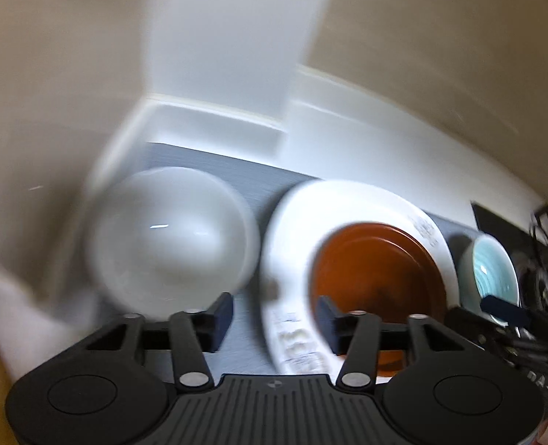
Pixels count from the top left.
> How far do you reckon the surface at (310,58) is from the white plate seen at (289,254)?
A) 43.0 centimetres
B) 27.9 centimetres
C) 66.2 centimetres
B
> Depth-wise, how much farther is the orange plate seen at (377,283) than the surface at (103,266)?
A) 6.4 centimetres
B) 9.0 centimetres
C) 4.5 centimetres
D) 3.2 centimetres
B
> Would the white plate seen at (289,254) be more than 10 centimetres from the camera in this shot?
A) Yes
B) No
A
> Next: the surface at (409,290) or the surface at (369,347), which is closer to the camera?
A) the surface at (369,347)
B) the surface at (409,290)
A
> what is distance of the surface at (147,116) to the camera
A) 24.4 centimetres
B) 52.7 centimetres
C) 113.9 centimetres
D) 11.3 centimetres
A
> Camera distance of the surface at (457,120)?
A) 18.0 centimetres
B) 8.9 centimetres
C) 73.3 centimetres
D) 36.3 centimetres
D
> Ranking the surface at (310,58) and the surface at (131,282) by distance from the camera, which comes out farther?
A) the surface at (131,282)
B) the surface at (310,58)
B
